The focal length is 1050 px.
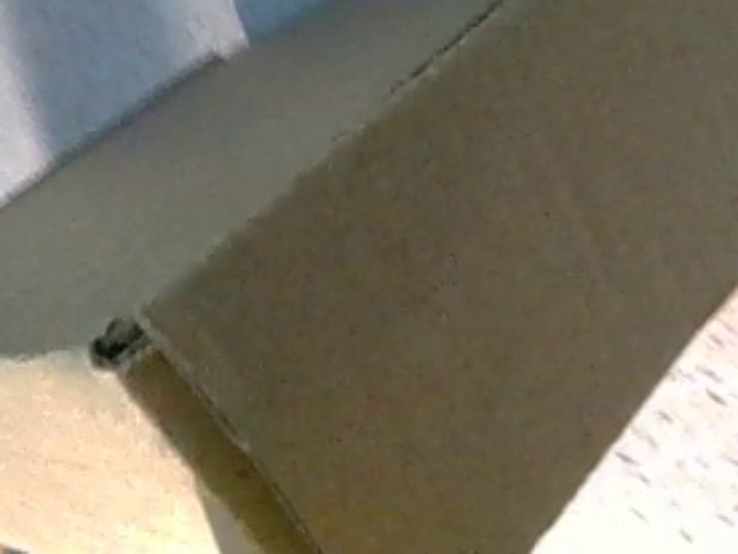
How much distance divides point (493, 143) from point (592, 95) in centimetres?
1.4

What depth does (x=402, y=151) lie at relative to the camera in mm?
82

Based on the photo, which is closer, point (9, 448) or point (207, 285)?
point (207, 285)

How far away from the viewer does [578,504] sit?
0.283m

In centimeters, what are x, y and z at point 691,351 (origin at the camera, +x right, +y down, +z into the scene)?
(7.1, 1.6, 22.9)

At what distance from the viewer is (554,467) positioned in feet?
0.308

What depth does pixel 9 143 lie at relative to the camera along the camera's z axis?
485 mm

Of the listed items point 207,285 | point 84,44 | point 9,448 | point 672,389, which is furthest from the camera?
point 84,44

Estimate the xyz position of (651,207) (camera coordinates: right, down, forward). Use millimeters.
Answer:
(27, -7, 102)

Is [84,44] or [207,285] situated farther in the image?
[84,44]

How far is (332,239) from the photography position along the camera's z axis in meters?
0.078

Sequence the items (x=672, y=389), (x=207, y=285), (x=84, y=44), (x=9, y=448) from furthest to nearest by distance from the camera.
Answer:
(x=84, y=44)
(x=672, y=389)
(x=9, y=448)
(x=207, y=285)

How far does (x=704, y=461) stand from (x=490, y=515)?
16.9 cm

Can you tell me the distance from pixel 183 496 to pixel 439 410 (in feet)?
0.070

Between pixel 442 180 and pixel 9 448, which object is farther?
pixel 9 448

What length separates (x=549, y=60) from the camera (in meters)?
0.092

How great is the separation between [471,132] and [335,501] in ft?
0.104

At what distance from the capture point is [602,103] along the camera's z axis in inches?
3.79

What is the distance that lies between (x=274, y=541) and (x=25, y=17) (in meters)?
0.378

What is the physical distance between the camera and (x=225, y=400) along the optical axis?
0.240 feet

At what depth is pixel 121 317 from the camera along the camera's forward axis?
0.072 metres

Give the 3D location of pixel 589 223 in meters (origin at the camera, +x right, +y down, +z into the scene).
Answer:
(0.020, -0.005, 0.096)

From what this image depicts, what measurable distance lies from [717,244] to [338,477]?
0.175 ft
